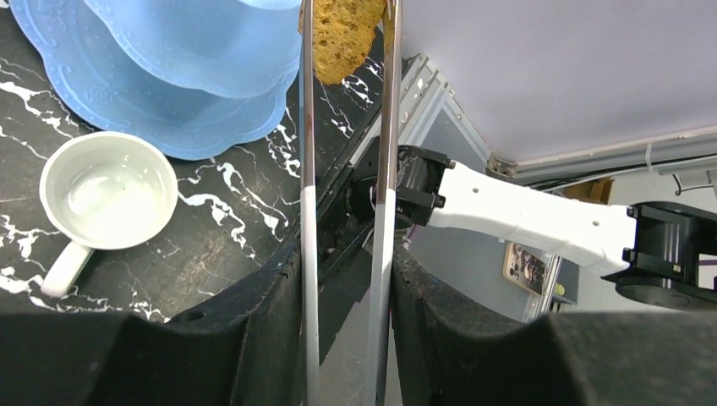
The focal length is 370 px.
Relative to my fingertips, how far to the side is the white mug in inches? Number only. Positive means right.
-8.3
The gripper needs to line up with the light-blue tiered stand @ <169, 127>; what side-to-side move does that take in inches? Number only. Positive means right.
-7.2
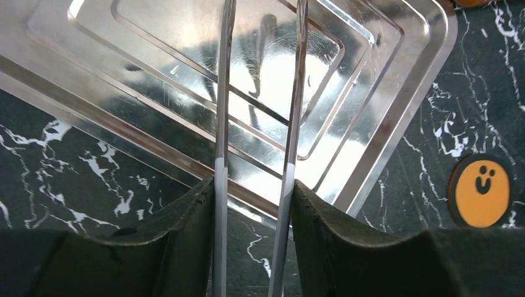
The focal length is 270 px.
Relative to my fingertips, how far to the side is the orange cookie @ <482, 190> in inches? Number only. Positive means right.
9.4
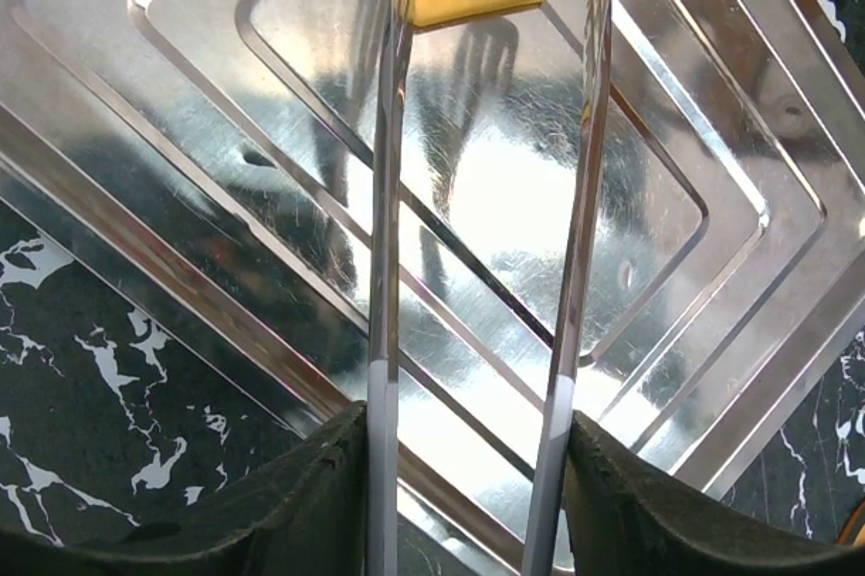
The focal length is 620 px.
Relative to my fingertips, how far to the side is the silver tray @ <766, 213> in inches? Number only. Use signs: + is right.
5.0
